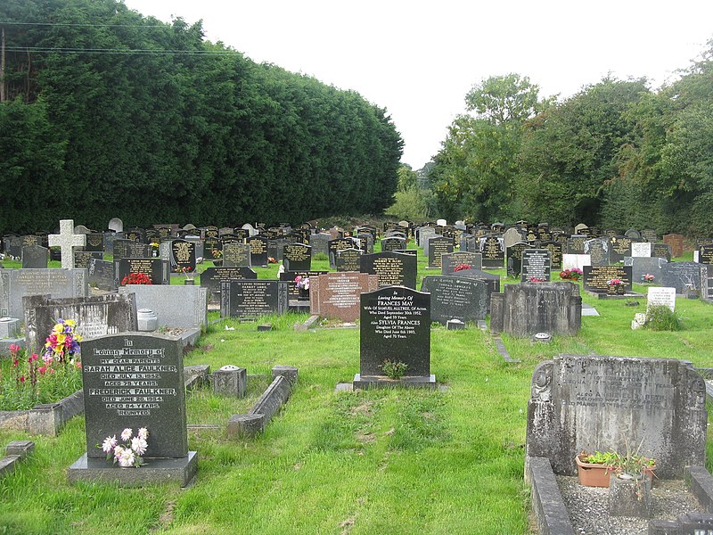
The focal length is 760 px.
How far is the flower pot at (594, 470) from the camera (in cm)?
645.7
